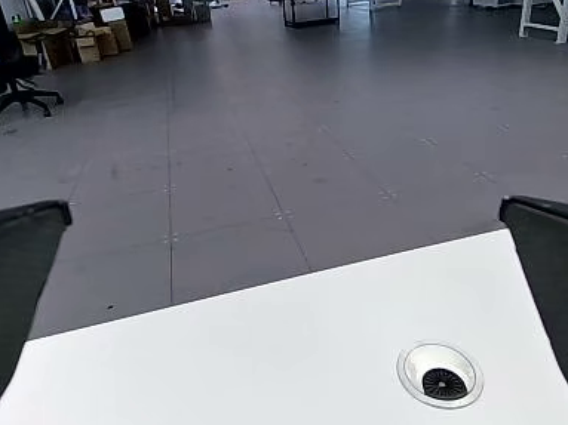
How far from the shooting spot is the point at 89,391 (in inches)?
14.91

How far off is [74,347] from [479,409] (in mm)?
349

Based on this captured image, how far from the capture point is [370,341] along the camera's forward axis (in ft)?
1.258

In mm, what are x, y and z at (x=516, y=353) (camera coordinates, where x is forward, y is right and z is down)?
(352, 189, 114)

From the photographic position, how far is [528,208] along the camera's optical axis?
0.084 m

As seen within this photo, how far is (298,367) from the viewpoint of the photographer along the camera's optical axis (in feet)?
1.210

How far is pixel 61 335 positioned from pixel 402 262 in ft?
1.134

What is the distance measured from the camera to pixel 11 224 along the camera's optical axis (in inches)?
3.28

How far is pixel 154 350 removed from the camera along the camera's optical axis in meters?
0.409

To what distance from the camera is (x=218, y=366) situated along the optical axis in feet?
1.255

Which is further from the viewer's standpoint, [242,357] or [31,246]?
[242,357]

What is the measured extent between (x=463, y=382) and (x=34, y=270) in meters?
0.328

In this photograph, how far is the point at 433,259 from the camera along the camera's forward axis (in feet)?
1.559

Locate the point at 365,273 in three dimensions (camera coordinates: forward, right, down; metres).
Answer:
(0.471, 0.087, 0.065)

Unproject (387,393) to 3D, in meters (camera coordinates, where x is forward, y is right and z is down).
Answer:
(0.336, 0.079, 0.137)

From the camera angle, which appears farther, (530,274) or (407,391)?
(407,391)

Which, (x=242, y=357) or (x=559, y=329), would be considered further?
(x=242, y=357)

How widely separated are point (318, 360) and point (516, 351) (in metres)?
0.162

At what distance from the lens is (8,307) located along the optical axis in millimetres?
82

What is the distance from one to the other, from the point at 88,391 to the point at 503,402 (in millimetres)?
322
